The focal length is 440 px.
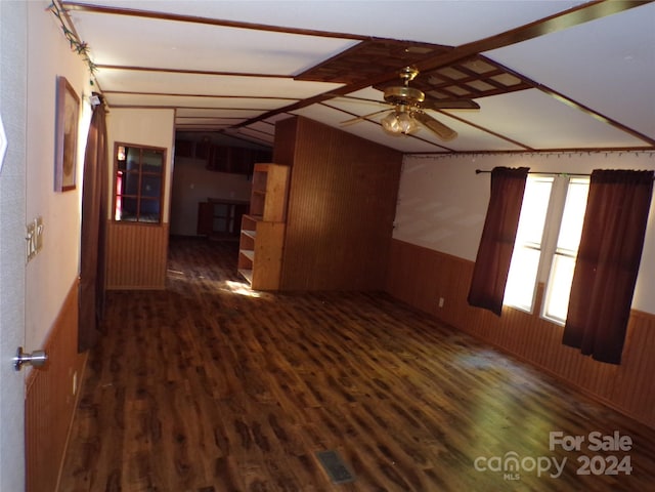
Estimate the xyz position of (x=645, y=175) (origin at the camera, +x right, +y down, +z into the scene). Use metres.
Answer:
(2.74, -0.60, 3.81)

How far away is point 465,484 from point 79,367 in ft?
8.99

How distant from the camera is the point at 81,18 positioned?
85.8 inches

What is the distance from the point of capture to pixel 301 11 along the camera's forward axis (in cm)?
211

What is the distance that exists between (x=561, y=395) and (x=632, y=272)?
50.5 inches

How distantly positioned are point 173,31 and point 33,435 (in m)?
2.03

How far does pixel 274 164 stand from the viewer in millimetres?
6648

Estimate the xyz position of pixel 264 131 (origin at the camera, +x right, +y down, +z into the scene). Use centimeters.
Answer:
(-116, -210, 814)

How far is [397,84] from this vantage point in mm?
3531

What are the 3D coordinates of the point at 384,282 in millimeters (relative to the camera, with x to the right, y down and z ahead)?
(974, 623, 7582)

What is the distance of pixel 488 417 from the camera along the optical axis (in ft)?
11.6

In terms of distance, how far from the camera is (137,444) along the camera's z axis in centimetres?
275

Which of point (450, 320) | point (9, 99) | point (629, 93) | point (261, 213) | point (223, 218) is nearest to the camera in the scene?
point (9, 99)

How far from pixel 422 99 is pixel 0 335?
2.42 metres

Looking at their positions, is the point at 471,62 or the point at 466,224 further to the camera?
the point at 466,224

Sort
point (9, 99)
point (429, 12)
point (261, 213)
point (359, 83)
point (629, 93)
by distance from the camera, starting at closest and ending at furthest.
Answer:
point (9, 99) → point (429, 12) → point (629, 93) → point (359, 83) → point (261, 213)

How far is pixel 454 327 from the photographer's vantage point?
5902 mm

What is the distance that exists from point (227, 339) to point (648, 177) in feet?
13.7

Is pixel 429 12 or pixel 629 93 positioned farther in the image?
pixel 629 93

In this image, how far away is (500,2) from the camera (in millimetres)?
1896

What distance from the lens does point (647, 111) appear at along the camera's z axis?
2.96 meters

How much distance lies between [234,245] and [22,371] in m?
9.06
